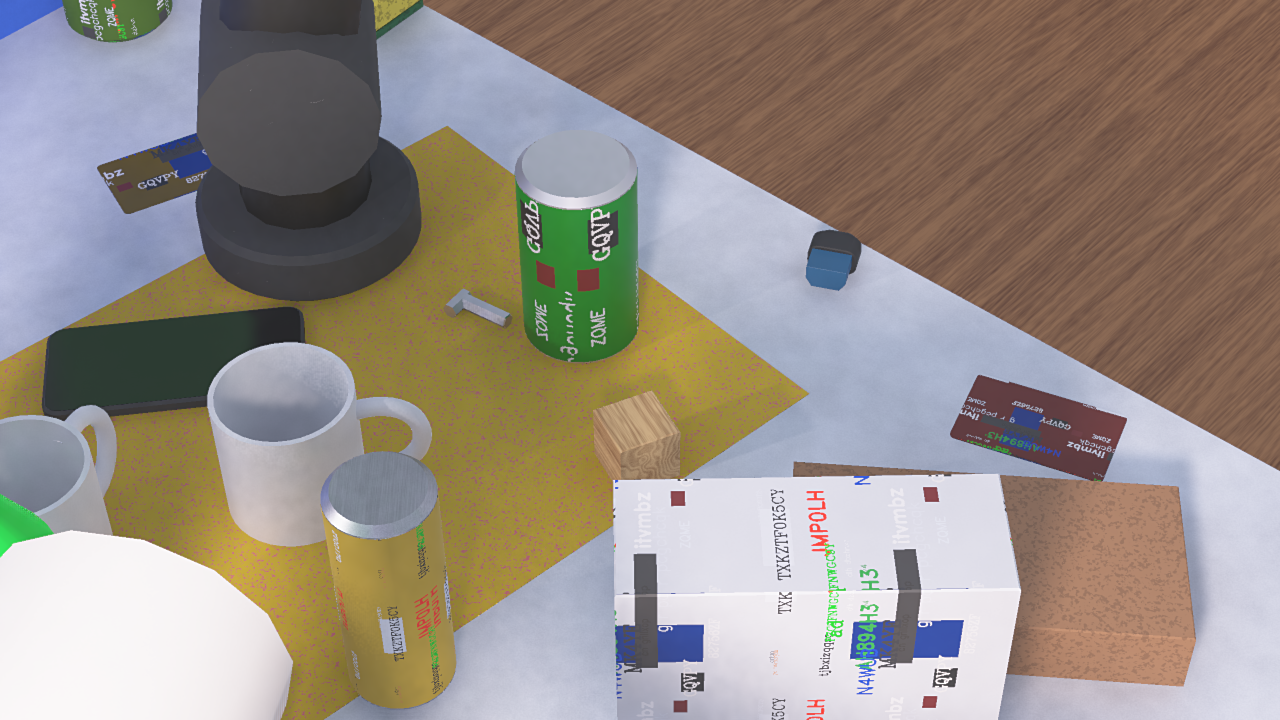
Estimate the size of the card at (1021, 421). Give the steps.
Real size ≈ 8.5 cm
Edges: (964, 404), (1114, 450)
Apparent size = sqrt((1114 - 964)^2 + (450 - 404)^2) = 157 px
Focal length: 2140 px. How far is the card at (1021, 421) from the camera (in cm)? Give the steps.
Distance from the camera = focal length * real size / apparent size = 2140 * 8.5 / 157 = 115.9 cm
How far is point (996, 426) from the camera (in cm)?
117.7
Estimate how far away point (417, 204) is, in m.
1.28
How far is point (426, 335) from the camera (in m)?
1.23
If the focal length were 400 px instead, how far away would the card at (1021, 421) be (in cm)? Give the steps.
Distance from the camera = focal length * real size / apparent size = 400 * 8.5 / 157 = 21.7 cm
